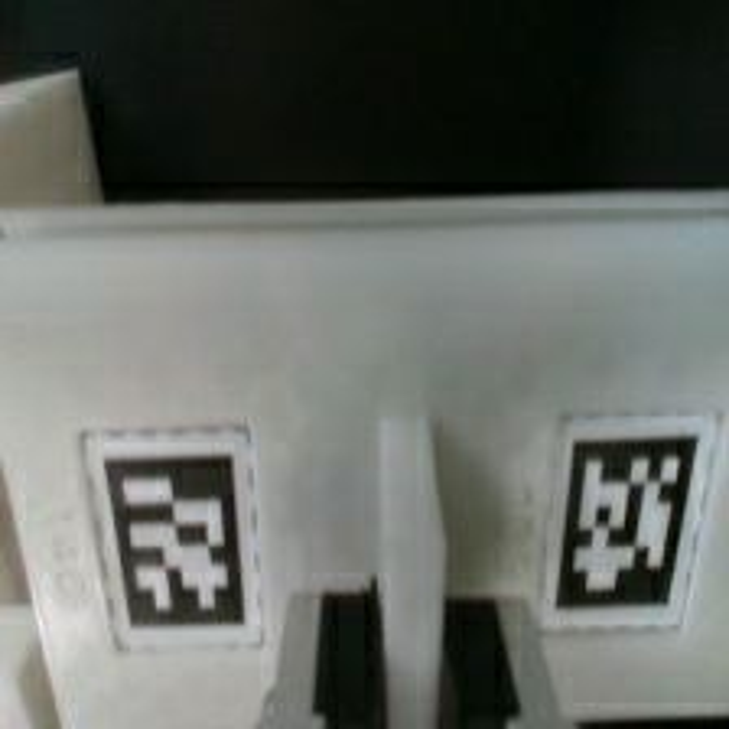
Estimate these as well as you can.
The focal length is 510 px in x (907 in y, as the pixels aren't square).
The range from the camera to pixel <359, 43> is 13.4 centimeters.
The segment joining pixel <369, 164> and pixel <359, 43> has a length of 1.8 centimeters.
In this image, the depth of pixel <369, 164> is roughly 14.1 centimeters.
